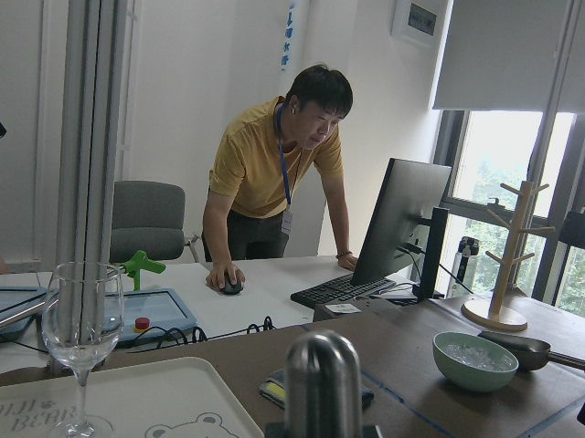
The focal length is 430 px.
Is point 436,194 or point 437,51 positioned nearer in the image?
point 436,194

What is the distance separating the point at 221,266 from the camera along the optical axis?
1.263 metres

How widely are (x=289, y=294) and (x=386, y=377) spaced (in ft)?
2.032

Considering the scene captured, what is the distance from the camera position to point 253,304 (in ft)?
3.831

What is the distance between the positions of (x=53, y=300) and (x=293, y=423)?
0.373 m

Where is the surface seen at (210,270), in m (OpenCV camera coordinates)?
(-0.271, 0.162, 1.401)

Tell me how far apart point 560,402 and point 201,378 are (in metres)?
0.576

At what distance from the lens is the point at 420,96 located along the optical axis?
8.552ft

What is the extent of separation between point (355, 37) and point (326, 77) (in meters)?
1.156

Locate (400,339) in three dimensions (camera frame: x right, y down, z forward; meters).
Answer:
(0.213, 0.234, 0.840)

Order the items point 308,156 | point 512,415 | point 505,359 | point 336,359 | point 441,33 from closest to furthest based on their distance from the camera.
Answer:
point 336,359 < point 512,415 < point 505,359 < point 308,156 < point 441,33

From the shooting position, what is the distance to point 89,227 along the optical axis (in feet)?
1.812

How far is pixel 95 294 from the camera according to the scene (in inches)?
16.48

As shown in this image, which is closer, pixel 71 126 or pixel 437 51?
pixel 71 126

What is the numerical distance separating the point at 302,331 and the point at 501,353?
0.351 m

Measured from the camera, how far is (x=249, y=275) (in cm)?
141.0

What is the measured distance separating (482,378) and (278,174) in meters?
1.018

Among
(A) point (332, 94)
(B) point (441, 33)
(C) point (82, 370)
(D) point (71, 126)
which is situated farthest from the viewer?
(B) point (441, 33)

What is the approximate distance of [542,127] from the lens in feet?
3.892

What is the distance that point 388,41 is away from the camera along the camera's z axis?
7.710 feet

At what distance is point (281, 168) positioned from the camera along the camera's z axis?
59.07 inches

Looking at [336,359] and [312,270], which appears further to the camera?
[312,270]

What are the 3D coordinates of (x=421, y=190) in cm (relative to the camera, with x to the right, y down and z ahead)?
(35.2, -8.6, 116.1)
